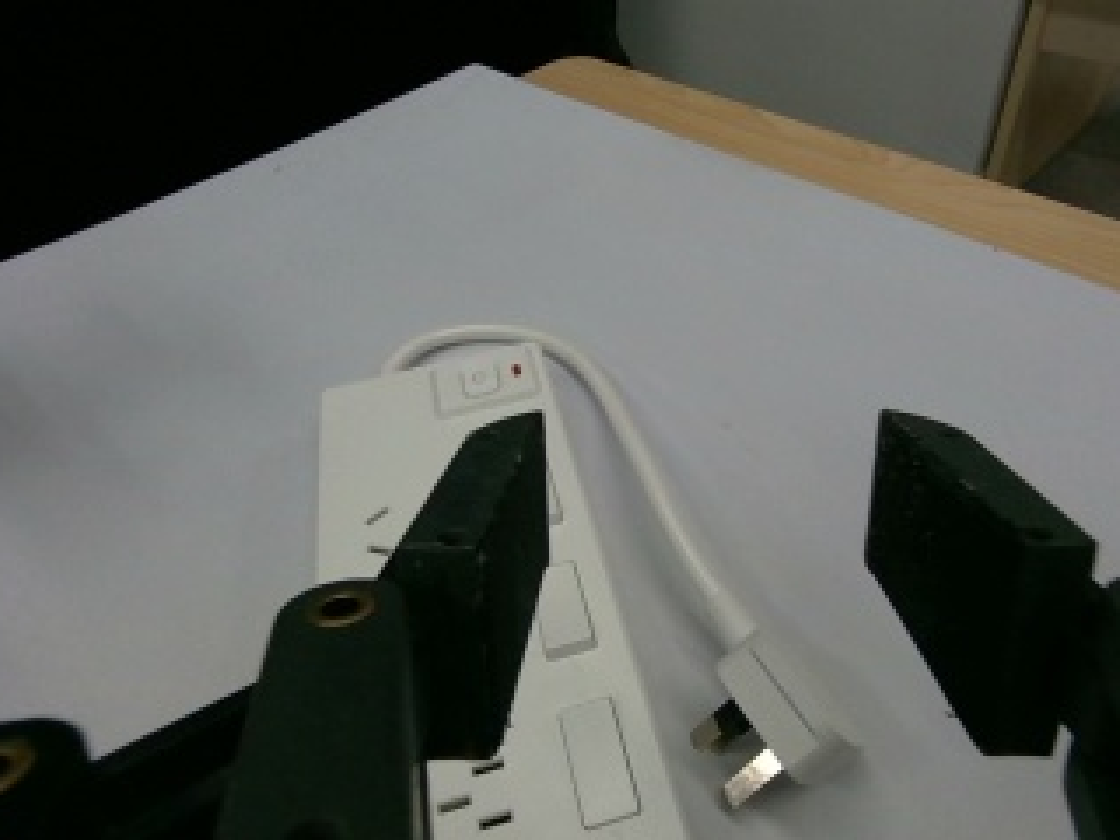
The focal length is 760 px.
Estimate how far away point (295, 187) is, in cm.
44.6
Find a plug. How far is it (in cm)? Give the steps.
Location: (778, 708)
Opposite edges: (722, 659), (798, 781)
Apparent size = sqrt((798 - 722)^2 + (781 - 659)^2) = 144 px
True size ≈ 3.2 cm
Depth = focal length * true size / apparent size = 760 * 3.2 / 144 = 16.9 cm
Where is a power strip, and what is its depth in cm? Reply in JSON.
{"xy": [572, 782], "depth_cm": 17.8}
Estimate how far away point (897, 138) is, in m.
1.454
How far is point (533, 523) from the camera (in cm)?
9.8
